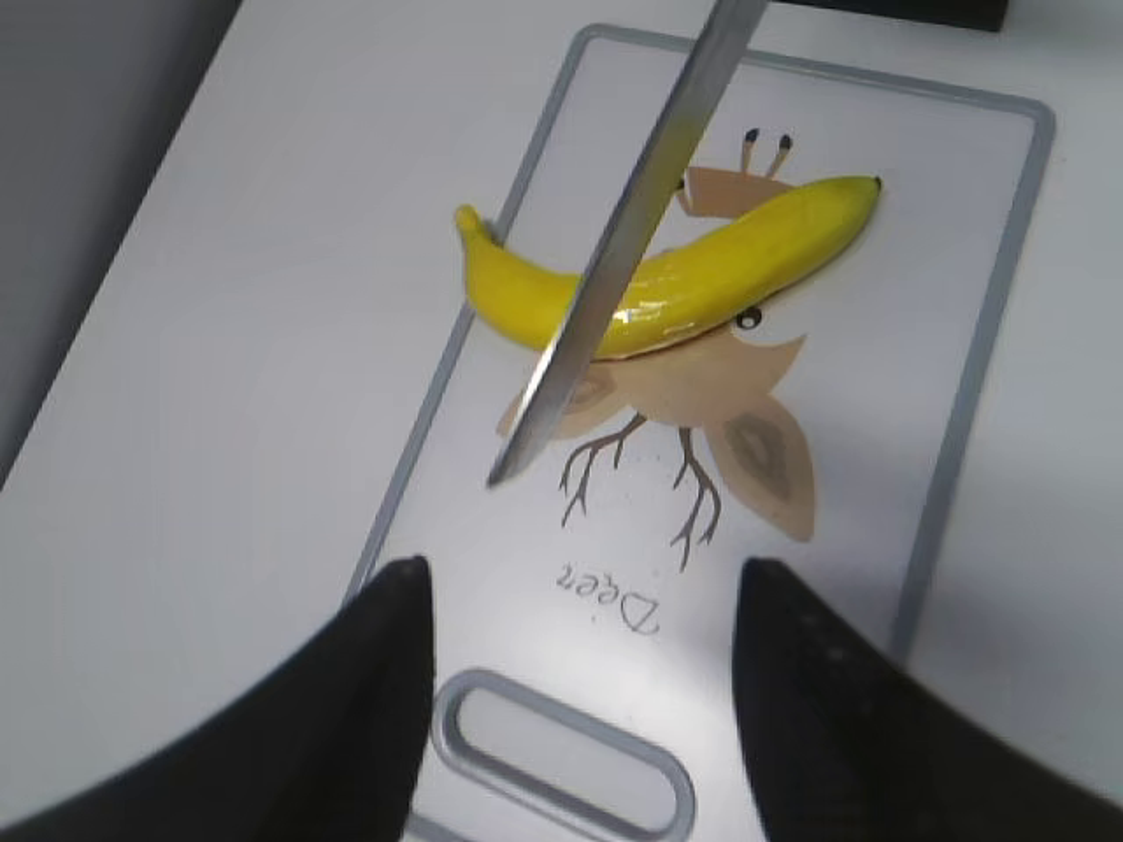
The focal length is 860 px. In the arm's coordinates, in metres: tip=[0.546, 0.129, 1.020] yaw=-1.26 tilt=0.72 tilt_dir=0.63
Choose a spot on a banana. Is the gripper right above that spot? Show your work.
Banana: pixel (688, 290)
Where the gripper would land: (729, 663)
Error right in the image ≈ -0.007 m
Error up in the image ≈ 0.143 m
Image right, in the arm's axes = (cos(yaw), sin(yaw)) = (cos(-1.26), sin(-1.26)) = (0.306, -0.952)
Image up, in the arm's axes = (-sin(yaw), cos(yaw)) = (0.952, 0.306)
Move = error right × image right + error up × image up = -0.007 × (0.306, -0.952) + 0.143 × (0.952, 0.306) = (0.134, 0.050) m
New position = tip + move = (0.546, 0.129) + (0.134, 0.050) = (0.680, 0.179) m
Length of the move = √(0.134² + 0.050²) = 0.143 m
Lined up (within 0.02 m)? 0.143 ≥ 0.02, so no
